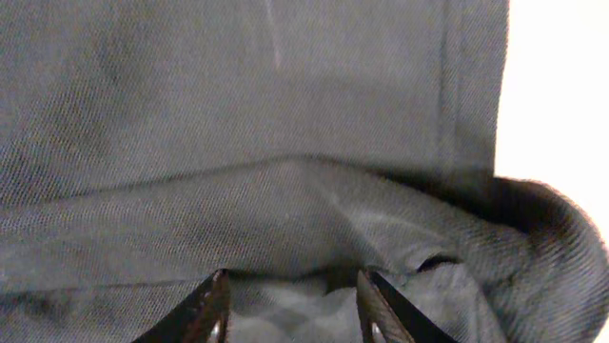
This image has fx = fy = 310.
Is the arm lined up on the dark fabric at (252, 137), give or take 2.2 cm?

no

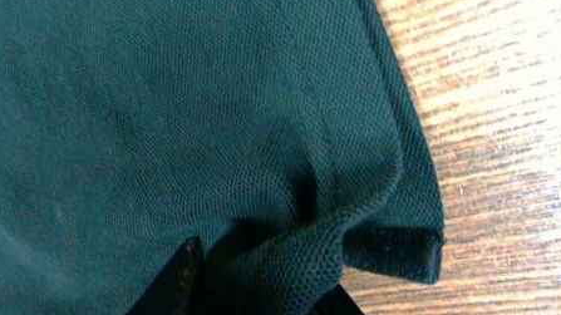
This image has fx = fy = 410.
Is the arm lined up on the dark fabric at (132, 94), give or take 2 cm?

no

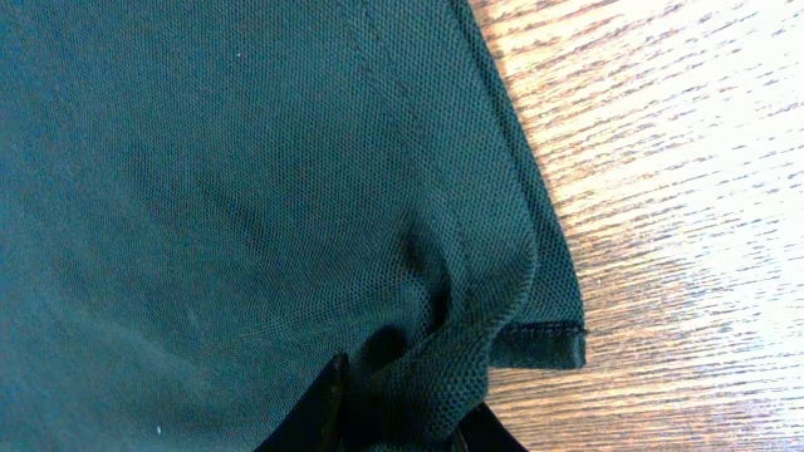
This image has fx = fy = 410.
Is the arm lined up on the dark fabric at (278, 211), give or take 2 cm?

no

